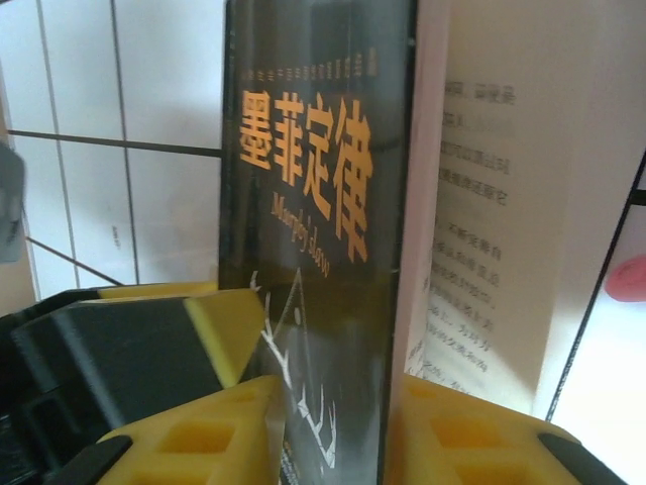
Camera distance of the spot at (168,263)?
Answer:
241 millimeters
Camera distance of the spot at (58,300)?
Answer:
153 millimeters
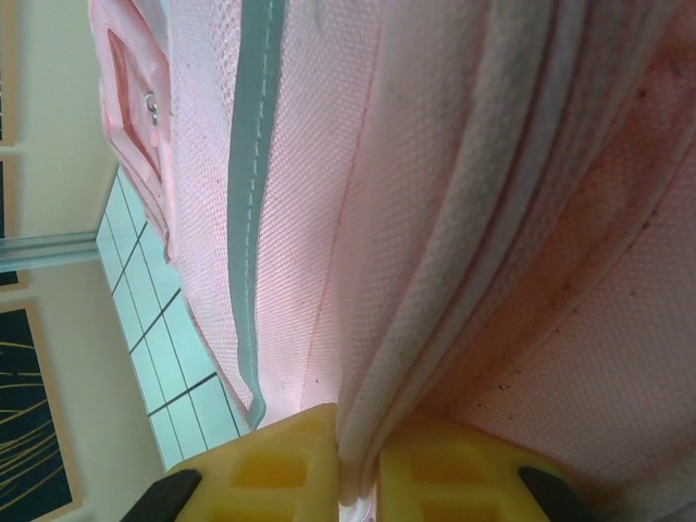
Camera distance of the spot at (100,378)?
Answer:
690 millimeters
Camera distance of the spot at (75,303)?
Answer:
717 millimeters
